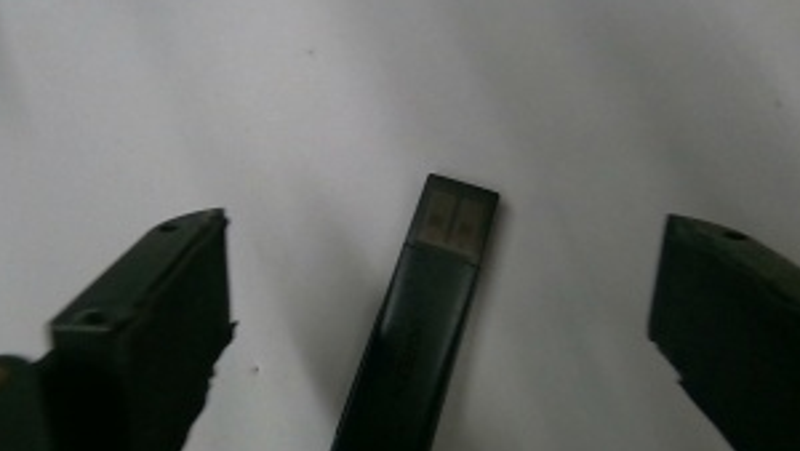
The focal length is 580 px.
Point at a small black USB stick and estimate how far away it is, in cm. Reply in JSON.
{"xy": [422, 342], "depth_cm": 11.4}
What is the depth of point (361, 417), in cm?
11.2
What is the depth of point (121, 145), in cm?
14.0
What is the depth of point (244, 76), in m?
0.14
